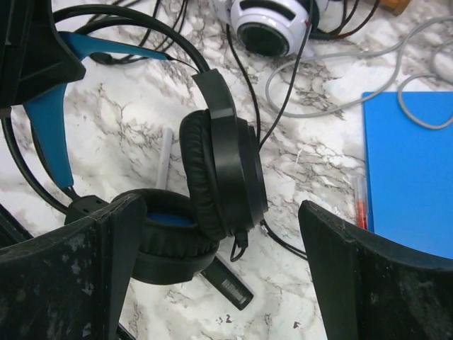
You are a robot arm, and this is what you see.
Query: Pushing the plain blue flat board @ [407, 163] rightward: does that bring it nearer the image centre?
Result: no
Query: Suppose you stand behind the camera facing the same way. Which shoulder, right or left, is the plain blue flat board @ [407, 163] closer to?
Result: right
